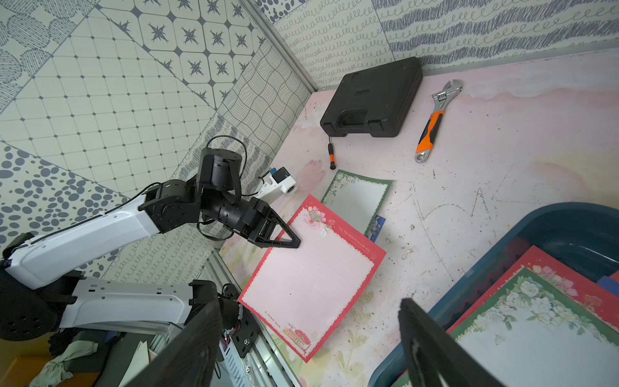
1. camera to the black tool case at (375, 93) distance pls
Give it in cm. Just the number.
54.5
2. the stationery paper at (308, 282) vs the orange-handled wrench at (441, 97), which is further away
orange-handled wrench
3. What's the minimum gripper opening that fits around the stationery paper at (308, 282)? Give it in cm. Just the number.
16.8
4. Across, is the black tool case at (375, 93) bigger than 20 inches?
no
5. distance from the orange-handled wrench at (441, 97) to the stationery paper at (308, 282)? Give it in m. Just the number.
0.463
